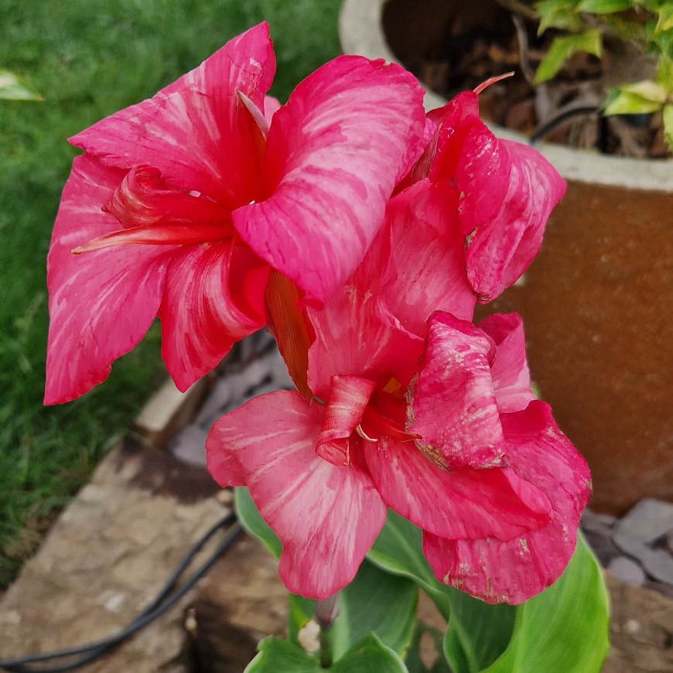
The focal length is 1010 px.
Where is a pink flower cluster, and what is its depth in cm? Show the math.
Location: (335, 310)
Endpoints: (149, 101), (559, 573)
Span in pixels = √((559 − 149)² + (573 − 101)²) = 625 px
Actual span ≈ 18.2 cm
Distance = focal length × actual span / span in pixels = 1010 × 18.2 / 625 = 29.4 cm
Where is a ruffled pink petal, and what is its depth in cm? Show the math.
Location: (333, 169)
Endpoints: (286, 274), (381, 60)
Span in pixels = √((381 − 286)² + (274 − 60)²) = 234 px
Actual span ≈ 6.3 cm
Distance = focal length × actual span / span in pixels = 1010 × 6.3 / 234 = 27.2 cm
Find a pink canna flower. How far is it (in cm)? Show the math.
Location: (404, 424)
Endpoints: (395, 198), (442, 579)
Span in pixels = √((442 − 395)² + (579 − 198)²) = 384 px
Actual span ≈ 11.2 cm
Distance = focal length × actual span / span in pixels = 1010 × 11.2 / 384 = 29.5 cm
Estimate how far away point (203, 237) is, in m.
0.297
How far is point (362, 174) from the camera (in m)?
0.270
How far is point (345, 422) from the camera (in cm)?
28.9
